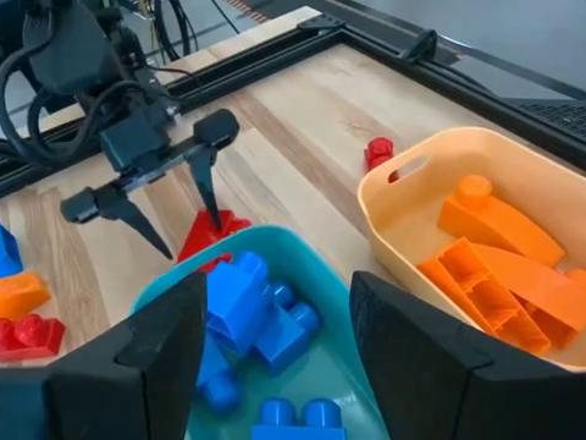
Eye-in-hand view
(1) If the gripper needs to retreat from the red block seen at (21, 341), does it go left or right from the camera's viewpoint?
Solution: Right.
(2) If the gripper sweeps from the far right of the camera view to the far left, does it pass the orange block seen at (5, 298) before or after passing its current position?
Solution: After.
